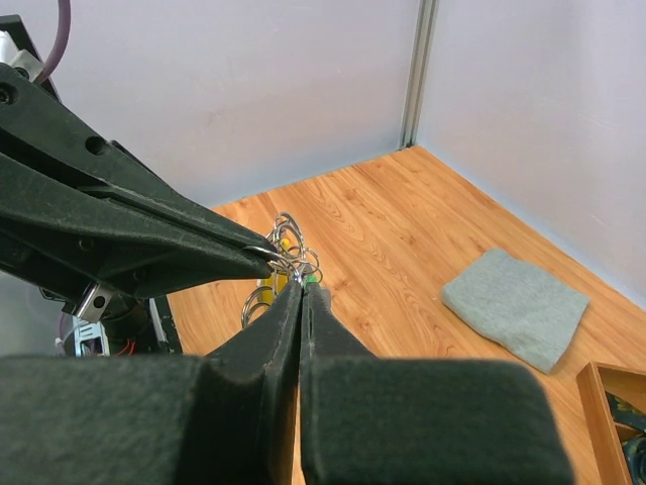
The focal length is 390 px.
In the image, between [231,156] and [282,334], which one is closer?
[282,334]

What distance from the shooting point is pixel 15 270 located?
15.9 centimetres

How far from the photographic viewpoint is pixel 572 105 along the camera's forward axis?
664 mm

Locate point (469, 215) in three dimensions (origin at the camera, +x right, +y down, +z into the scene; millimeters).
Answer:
(318, -52, 832)

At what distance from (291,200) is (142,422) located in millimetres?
854

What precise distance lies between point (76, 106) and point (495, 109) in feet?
2.621

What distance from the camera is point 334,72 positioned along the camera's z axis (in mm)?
865

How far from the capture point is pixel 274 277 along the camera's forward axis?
0.556 ft

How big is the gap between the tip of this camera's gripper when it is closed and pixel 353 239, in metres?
0.639

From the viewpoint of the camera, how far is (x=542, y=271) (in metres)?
0.686

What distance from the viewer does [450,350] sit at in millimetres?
603

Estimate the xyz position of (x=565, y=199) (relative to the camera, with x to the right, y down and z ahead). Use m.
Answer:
(0.461, -0.076, 0.730)

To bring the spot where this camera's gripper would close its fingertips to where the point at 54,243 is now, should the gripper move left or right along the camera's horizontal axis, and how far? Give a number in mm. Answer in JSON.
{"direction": "left", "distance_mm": 100}

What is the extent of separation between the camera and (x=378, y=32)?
2.806 feet

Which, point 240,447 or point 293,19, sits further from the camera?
point 293,19

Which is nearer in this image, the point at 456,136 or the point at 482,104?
the point at 482,104

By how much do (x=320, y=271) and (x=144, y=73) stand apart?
47.3 centimetres

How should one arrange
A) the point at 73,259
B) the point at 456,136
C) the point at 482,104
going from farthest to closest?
the point at 456,136
the point at 482,104
the point at 73,259

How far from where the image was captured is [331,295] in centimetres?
68.1

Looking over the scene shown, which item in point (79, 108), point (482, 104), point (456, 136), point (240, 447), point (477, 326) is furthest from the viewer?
point (456, 136)

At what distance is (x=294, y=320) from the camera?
0.103 meters

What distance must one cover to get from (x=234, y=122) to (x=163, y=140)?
15.0 centimetres

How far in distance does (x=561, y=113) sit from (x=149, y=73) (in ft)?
2.417

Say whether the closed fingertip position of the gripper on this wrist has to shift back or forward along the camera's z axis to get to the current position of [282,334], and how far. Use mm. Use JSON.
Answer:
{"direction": "back", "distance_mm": 57}

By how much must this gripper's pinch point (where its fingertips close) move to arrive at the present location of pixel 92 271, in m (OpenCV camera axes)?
(-0.092, -0.006, 0.019)

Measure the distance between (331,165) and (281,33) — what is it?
0.345 meters

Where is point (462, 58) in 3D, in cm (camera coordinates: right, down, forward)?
(30.8, -39.2, 83.9)
